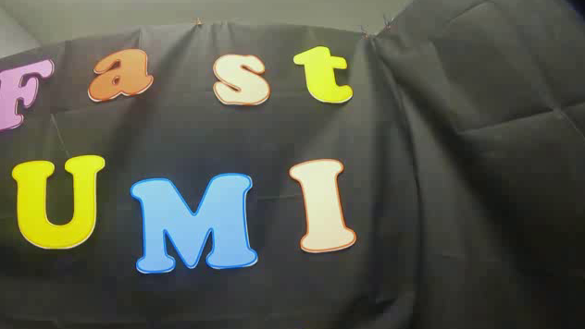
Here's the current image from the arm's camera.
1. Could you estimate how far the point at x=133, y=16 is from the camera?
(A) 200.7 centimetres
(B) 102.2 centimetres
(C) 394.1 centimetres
A
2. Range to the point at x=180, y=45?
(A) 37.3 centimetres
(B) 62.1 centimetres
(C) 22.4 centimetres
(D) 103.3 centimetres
D
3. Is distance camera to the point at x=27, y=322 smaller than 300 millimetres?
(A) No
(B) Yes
A
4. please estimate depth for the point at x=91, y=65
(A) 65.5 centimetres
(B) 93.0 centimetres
B
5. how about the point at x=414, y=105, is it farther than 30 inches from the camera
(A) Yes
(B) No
A
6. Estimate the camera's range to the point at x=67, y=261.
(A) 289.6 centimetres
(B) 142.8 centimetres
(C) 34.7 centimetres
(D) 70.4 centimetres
D
